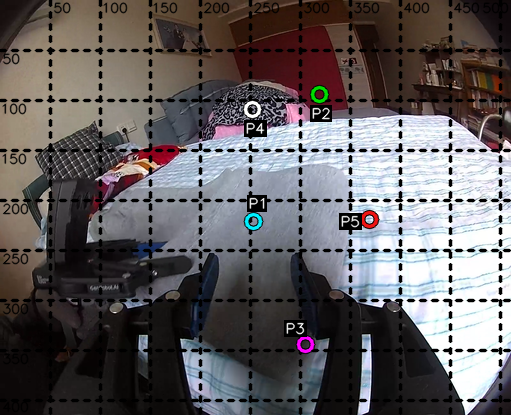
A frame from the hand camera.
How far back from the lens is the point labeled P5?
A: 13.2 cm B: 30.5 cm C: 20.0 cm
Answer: C
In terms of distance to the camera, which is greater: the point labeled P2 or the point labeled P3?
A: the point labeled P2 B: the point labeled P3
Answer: A
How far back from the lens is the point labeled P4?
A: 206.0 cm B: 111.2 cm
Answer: B
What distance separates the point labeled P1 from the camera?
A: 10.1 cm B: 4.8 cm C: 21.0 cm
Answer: C
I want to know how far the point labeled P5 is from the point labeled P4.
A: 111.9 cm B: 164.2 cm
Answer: A
